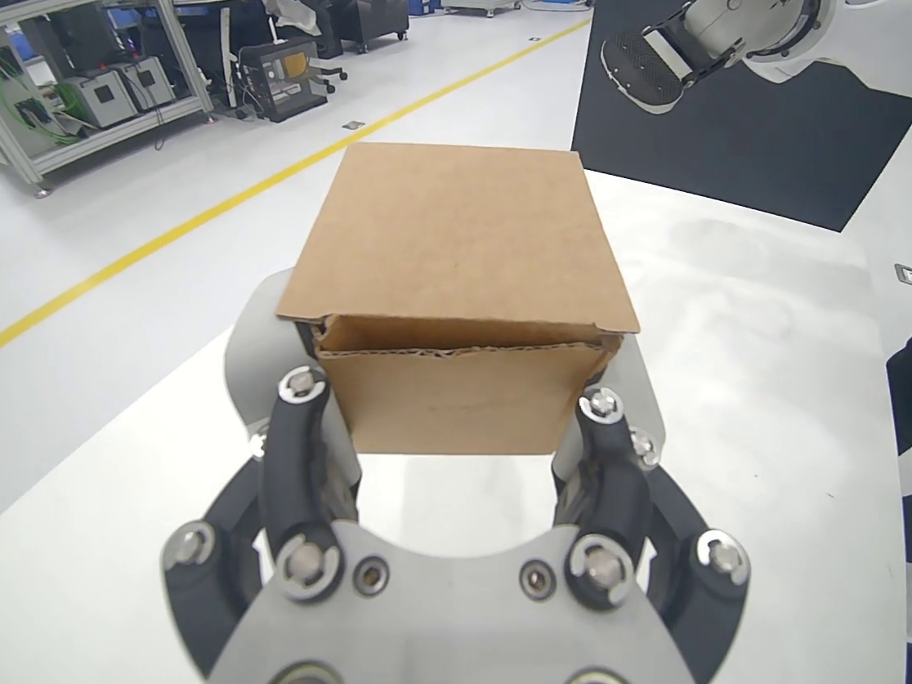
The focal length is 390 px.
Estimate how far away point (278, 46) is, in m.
2.460
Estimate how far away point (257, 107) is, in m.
2.626
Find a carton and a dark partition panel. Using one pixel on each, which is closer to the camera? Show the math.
Carton: pixel (457, 279), depth ≈ 9.8 cm
Dark partition panel: pixel (727, 138), depth ≈ 93.9 cm
Depths: 9.8 < 93.9
Closer to the camera: carton
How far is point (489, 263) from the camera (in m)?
0.102
